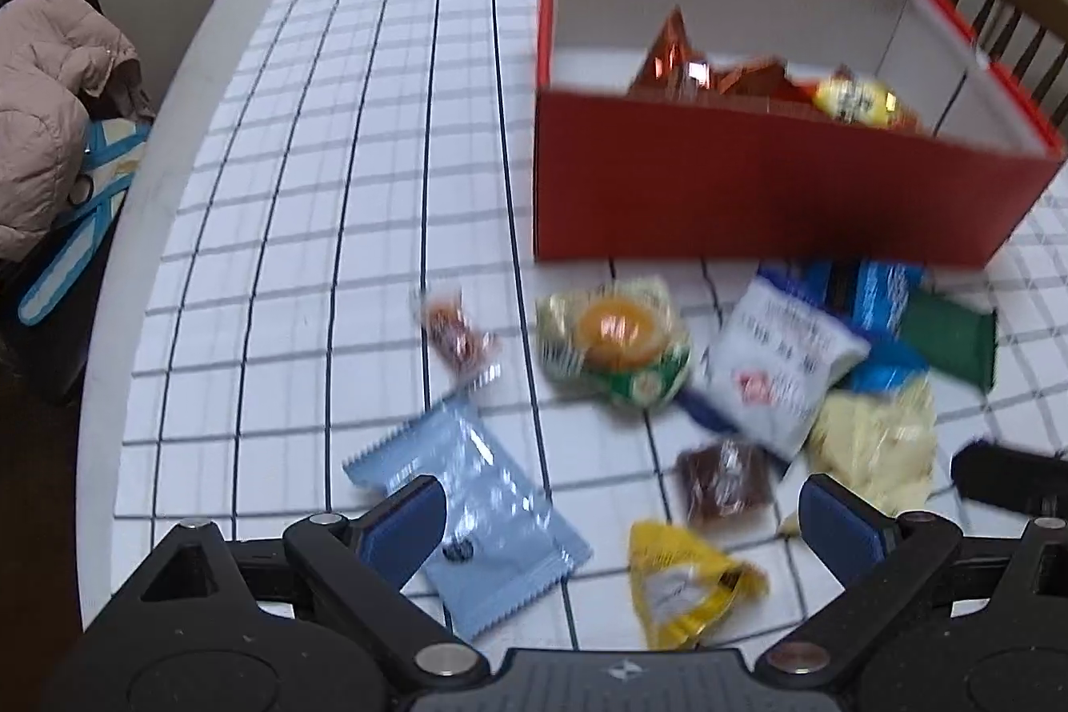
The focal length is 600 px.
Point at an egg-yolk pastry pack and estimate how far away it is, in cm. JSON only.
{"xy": [618, 335], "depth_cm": 24.9}
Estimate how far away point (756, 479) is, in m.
0.236
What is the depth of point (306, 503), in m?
0.227
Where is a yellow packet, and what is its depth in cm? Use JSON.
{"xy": [685, 584], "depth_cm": 19.1}
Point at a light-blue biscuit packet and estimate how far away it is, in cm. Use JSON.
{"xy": [507, 548], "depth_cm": 21.8}
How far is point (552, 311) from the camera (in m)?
0.259
